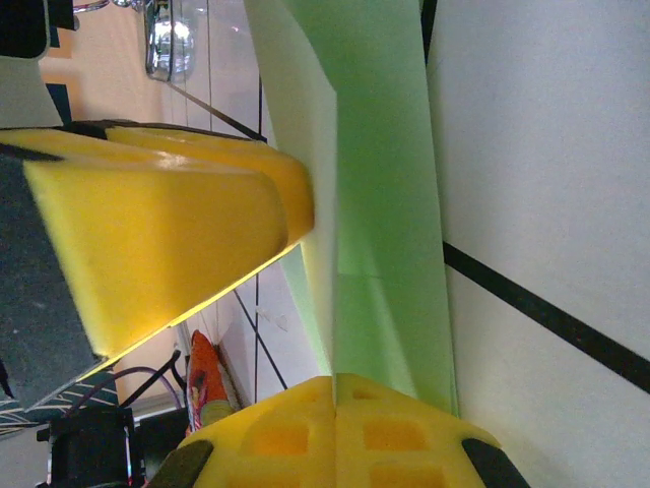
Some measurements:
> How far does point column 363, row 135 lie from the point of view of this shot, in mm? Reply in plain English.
The estimated depth of point column 363, row 135 from the camera is 89 mm.
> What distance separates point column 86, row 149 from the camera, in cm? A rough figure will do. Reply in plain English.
The depth of point column 86, row 149 is 7 cm.
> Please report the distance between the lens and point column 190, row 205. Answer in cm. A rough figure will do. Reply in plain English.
The depth of point column 190, row 205 is 7 cm.
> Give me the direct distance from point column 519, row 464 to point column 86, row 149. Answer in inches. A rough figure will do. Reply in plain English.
In the real scene, point column 519, row 464 and point column 86, row 149 are separated by 4 in, point to point.
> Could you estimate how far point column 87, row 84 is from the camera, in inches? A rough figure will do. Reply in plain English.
The distance between the lens and point column 87, row 84 is 21 in.
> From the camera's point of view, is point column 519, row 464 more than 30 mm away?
yes
